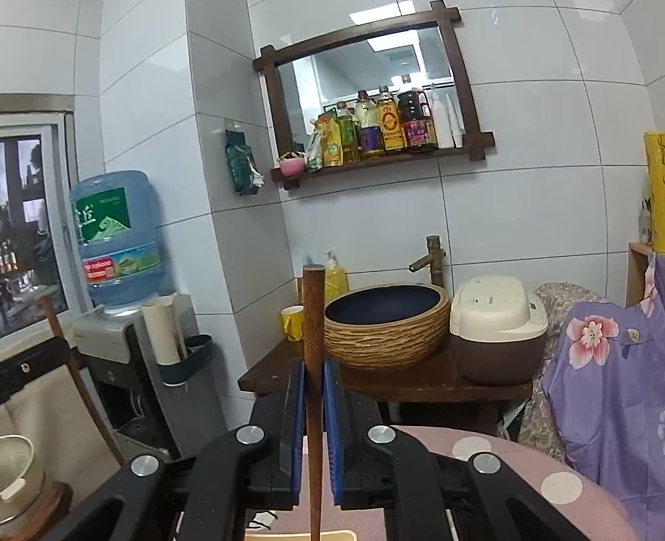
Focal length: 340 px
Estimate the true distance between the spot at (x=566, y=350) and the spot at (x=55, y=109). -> ~66.8 inches
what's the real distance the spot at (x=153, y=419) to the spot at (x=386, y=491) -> ~39.3 inches
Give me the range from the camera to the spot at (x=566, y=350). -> ~24.9 inches
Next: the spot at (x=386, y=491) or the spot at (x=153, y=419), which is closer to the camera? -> The spot at (x=386, y=491)
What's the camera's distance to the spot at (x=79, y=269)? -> ~37.5 inches
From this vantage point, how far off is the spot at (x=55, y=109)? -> ~31.6 inches
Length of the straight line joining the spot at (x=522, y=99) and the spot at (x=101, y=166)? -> ~59.3 inches
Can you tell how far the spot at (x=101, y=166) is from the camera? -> ~40.3 inches
